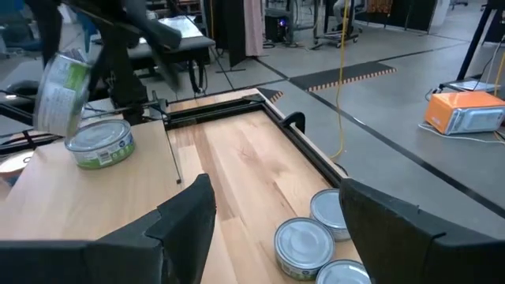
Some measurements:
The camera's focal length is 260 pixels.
Measured against the tin @ (100, 146), the lid @ (304, 239) falls to the right in the image.
Vertical direction in the photo, the tin @ (100, 146) to the lid @ (304, 239): down.
